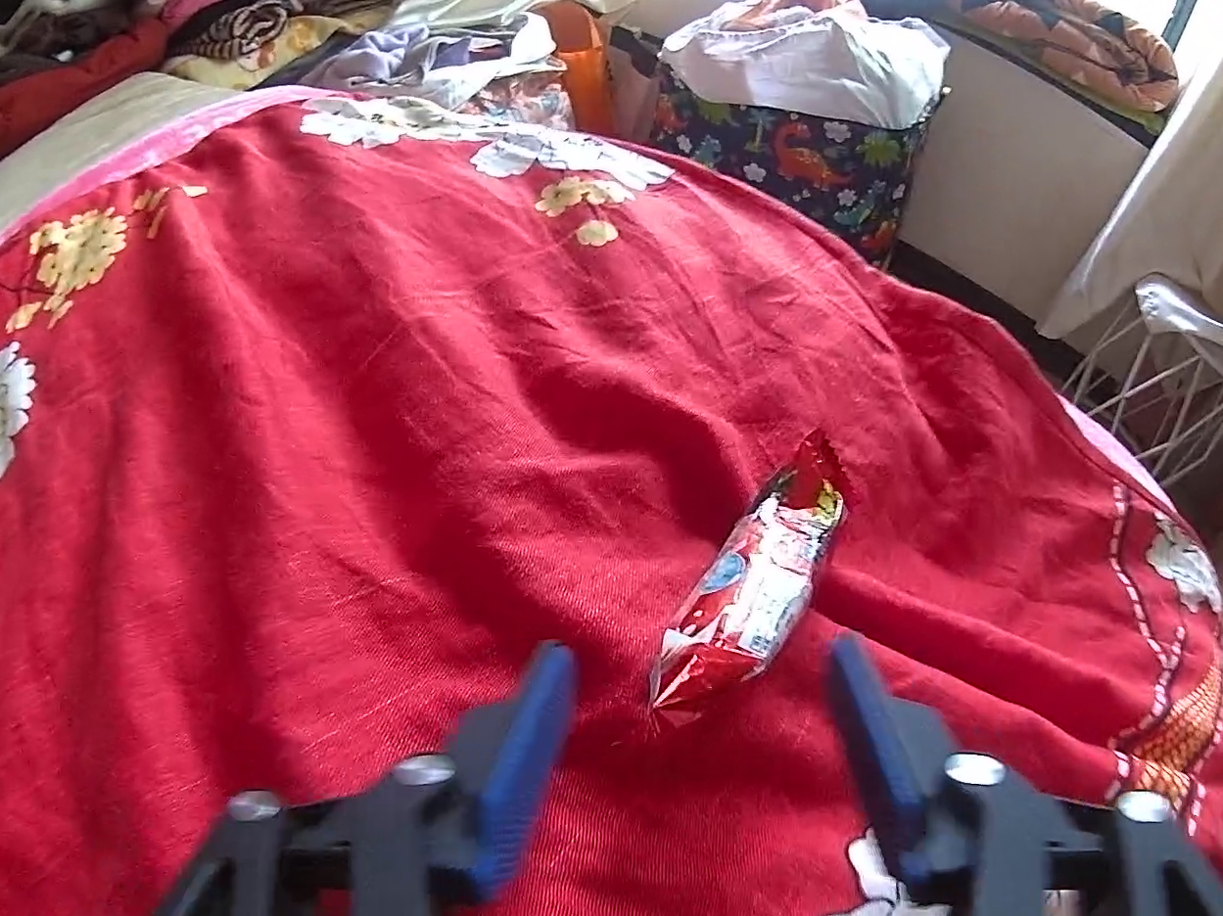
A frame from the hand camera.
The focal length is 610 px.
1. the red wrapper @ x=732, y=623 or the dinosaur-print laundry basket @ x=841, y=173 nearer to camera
red wrapper
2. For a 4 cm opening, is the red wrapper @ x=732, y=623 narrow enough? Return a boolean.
True
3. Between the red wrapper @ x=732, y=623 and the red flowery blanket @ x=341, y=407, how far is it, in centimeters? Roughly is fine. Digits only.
13
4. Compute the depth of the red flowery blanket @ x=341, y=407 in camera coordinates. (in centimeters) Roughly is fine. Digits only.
16
